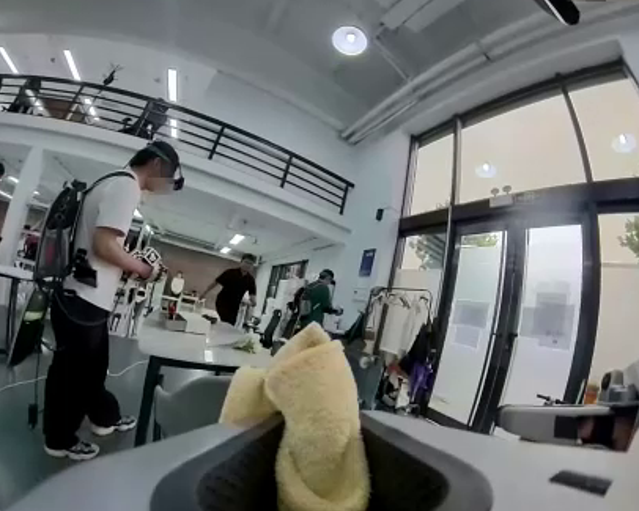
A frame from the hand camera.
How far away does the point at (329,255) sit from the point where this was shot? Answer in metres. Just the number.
5.09
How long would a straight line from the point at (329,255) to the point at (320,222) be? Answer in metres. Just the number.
0.94
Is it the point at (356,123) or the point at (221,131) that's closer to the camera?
point at (221,131)
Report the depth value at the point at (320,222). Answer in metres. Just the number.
4.41
